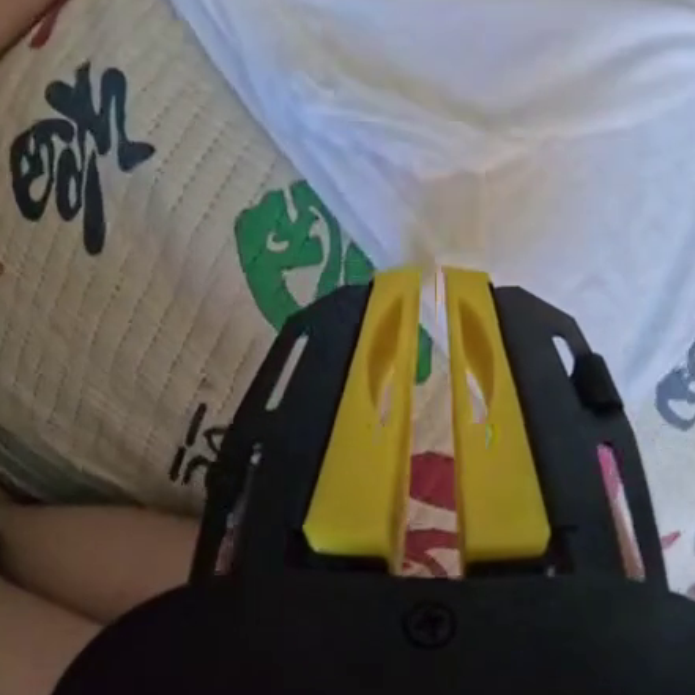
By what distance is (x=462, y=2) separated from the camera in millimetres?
161

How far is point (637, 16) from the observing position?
151 mm

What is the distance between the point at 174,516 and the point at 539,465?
0.238 metres

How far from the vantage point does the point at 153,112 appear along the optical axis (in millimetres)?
186

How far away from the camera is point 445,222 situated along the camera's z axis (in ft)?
0.635

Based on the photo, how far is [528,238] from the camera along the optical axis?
195mm

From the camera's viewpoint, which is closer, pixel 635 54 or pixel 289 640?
pixel 289 640

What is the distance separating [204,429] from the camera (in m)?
0.232

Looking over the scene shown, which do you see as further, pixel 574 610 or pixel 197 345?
pixel 197 345

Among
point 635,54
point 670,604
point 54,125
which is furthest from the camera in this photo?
point 54,125

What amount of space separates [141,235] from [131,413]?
0.094m

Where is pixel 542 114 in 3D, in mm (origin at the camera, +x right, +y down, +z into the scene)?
(91, -111, 176)

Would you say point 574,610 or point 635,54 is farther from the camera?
point 635,54

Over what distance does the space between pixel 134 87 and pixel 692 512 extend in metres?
0.453

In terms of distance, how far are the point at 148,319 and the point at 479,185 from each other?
0.174m

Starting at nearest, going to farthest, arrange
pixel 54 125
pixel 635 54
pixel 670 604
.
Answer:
pixel 670 604, pixel 635 54, pixel 54 125

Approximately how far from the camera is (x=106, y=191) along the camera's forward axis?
0.647ft

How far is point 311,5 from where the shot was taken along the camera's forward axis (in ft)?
0.550

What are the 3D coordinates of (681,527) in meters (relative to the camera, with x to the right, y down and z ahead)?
(0.246, 0.150, 0.262)

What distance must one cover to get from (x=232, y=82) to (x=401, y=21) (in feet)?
0.276

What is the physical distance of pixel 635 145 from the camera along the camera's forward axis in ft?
0.584

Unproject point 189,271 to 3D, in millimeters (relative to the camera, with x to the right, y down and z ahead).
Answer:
(-77, -34, 207)

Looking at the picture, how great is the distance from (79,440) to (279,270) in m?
0.159
